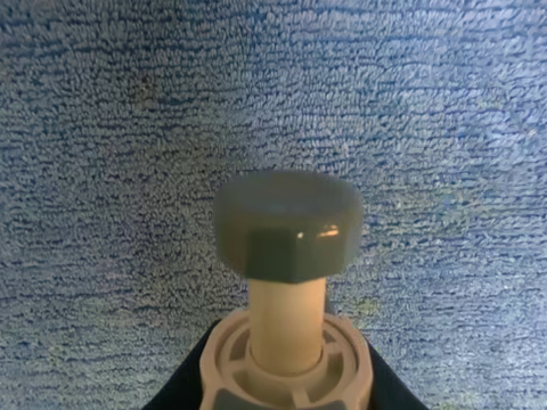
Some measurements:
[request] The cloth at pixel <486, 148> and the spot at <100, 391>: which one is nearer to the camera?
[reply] The cloth at pixel <486, 148>, I think.
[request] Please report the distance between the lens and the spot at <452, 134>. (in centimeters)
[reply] Roughly 12.4 centimeters.
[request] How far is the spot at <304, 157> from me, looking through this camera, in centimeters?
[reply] Its depth is about 12.6 centimeters.
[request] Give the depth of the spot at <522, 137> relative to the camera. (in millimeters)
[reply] 125 millimeters from the camera.
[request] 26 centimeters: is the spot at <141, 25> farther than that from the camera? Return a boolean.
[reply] False
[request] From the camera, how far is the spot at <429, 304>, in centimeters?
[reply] It's 14.6 centimeters away.
